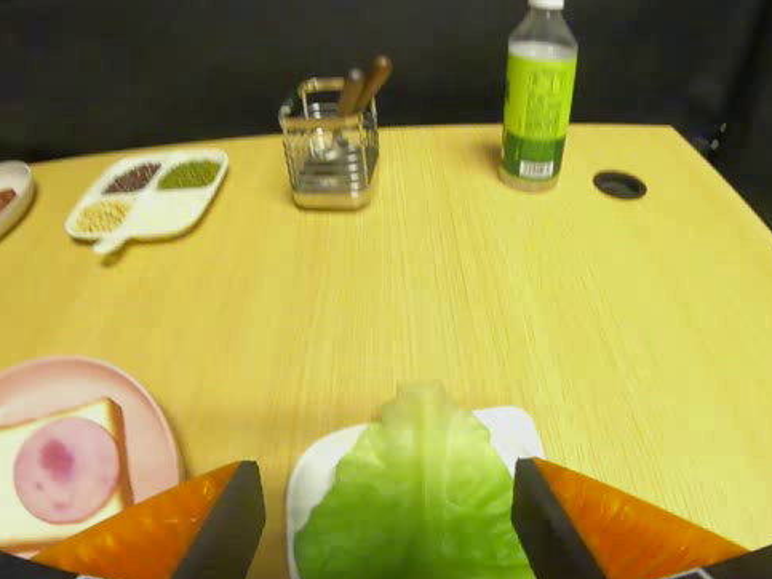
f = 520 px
[request] Which way should the wrist camera pan, left or right, to push the divided dish at pixel column 149, row 195 out of the image soonest?
[reply] right
[request] If the goal is to get the divided dish at pixel column 149, row 195 farther from the photo's vertical midline, should I tap its left or right side?
[reply] right
